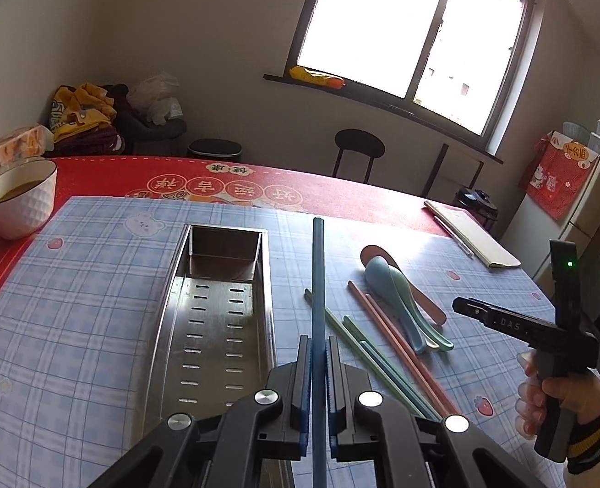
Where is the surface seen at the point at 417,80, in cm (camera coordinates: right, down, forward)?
(64.5, -95.0, 130.7)

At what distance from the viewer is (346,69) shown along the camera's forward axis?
49.47 inches

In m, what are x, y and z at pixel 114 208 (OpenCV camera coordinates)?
(-0.288, -0.062, 0.368)

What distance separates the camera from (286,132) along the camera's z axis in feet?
4.15

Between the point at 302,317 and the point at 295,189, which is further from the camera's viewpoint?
the point at 295,189

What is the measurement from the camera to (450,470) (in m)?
0.04

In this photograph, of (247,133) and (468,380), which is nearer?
(468,380)

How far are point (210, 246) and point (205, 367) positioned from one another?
152 millimetres

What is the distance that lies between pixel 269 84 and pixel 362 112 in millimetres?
465

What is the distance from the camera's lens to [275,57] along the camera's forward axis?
106.1 centimetres

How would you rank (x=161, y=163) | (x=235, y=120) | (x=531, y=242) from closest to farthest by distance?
(x=161, y=163)
(x=235, y=120)
(x=531, y=242)

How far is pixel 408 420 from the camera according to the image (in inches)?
2.29

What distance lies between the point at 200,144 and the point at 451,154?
1.37 m

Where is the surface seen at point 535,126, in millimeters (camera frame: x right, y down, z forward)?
(1619, -885, 1332)

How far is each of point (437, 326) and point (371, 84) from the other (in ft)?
4.63

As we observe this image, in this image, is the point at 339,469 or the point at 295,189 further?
the point at 295,189

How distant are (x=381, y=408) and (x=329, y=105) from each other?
1358mm

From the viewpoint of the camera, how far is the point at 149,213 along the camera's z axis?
37.6 centimetres

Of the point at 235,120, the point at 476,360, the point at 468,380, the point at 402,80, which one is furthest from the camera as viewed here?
the point at 402,80

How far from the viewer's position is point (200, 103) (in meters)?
1.11

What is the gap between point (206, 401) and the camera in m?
0.18

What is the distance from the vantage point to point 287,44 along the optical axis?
103.6cm

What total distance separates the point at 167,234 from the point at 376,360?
29.6 centimetres
